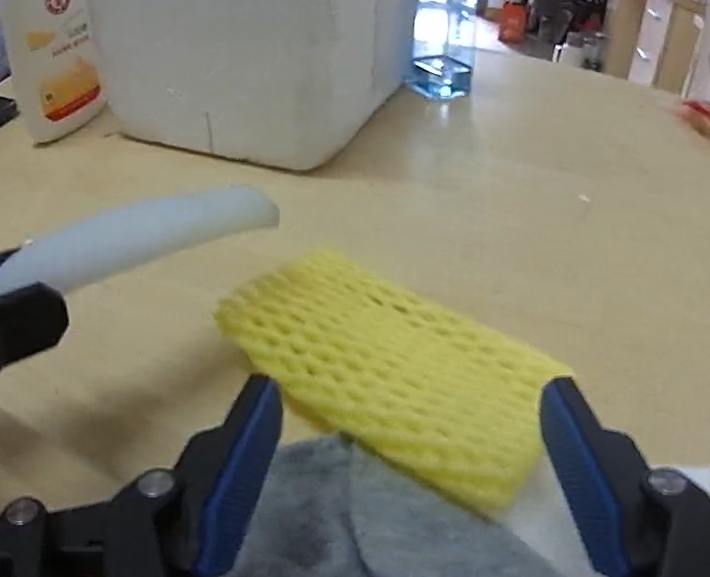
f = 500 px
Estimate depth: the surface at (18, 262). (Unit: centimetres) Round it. 12
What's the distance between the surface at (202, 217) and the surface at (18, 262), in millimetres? 57
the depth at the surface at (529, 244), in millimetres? 231
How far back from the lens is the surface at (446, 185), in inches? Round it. 10
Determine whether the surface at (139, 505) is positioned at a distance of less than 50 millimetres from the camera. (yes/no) No
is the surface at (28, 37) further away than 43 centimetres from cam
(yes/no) No
